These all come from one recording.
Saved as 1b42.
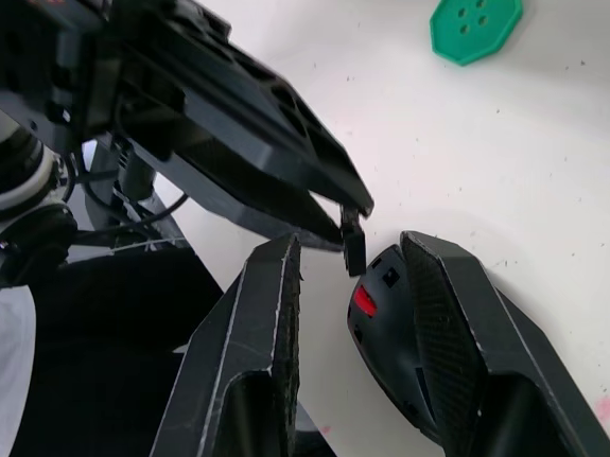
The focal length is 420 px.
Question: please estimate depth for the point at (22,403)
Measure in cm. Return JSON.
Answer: {"result_cm": 40}

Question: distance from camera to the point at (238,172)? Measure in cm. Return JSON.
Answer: {"result_cm": 12}

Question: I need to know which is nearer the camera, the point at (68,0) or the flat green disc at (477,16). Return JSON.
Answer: {"result": "point at (68,0)"}

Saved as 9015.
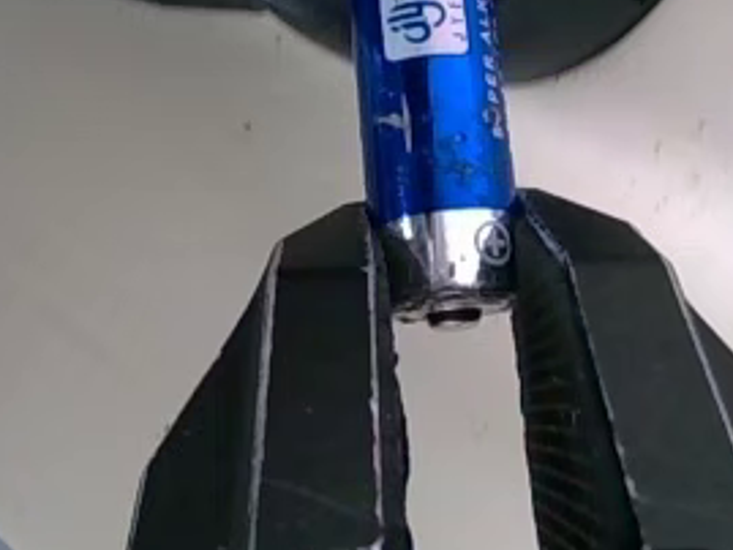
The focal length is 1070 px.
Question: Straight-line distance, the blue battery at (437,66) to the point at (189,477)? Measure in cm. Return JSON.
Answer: {"result_cm": 5}

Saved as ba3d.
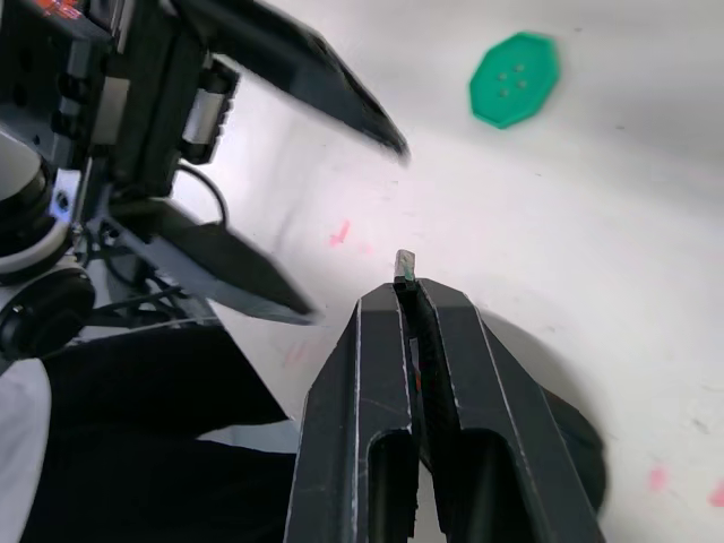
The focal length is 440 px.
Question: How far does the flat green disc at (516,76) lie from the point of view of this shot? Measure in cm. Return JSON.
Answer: {"result_cm": 21}

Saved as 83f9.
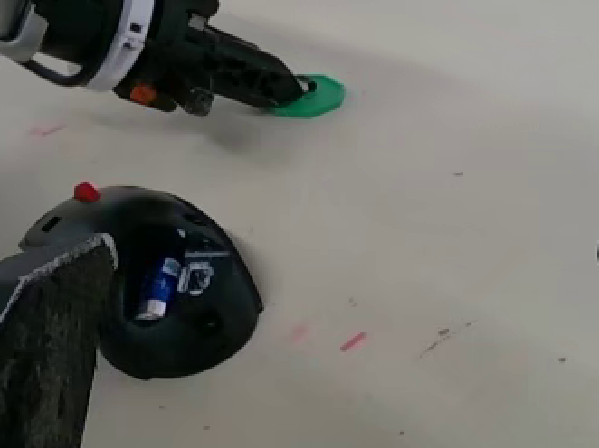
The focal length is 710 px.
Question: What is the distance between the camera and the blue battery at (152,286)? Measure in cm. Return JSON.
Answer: {"result_cm": 24}

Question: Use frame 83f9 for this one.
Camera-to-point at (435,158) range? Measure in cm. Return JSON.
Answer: {"result_cm": 33}

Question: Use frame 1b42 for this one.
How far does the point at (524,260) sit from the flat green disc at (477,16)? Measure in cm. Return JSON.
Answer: {"result_cm": 12}

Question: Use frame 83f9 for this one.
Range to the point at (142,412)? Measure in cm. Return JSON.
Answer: {"result_cm": 22}

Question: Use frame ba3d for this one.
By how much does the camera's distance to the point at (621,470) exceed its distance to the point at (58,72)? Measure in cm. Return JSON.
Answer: {"result_cm": 5}

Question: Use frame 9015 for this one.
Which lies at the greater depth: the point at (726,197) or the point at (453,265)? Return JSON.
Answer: {"result": "point at (726,197)"}

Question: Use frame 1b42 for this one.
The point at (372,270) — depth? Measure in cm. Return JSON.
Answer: {"result_cm": 21}

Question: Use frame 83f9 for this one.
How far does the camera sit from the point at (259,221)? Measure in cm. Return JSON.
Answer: {"result_cm": 30}

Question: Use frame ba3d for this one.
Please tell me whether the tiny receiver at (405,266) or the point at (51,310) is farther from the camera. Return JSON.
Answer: {"result": "point at (51,310)"}

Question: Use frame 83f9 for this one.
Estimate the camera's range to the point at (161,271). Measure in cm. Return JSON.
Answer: {"result_cm": 25}

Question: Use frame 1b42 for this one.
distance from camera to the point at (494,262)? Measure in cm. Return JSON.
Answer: {"result_cm": 18}

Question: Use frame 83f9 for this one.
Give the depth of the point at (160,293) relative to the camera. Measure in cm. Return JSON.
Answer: {"result_cm": 24}

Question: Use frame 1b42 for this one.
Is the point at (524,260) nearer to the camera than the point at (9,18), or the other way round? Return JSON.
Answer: {"result": "point at (9,18)"}

